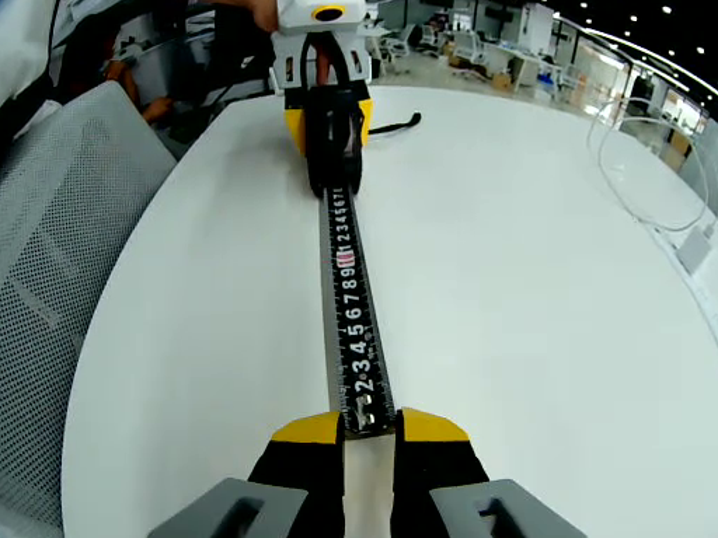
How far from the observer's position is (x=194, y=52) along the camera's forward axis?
0.89 metres

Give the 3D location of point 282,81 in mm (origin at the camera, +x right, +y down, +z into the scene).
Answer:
(-77, -182, 242)

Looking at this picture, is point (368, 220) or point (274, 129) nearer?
point (368, 220)

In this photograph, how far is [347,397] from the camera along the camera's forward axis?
12.0 cm

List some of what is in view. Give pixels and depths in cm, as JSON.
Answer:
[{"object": "blade", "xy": [352, 321], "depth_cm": 15.1}, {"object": "case", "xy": [330, 132], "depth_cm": 21.3}]

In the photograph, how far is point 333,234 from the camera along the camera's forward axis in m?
0.20

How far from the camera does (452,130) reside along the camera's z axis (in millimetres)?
351

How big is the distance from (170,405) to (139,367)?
3.6 cm

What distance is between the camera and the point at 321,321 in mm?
166

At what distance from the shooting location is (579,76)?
2.99m

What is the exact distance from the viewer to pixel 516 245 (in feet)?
0.68

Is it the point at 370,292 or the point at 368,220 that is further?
the point at 368,220

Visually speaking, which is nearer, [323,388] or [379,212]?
[323,388]

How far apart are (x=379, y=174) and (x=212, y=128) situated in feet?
1.01

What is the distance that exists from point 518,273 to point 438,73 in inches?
173.76

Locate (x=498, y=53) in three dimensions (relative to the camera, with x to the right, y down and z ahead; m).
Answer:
(2.080, -3.269, 3.261)

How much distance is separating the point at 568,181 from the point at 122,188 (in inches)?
20.52

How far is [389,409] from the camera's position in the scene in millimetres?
115
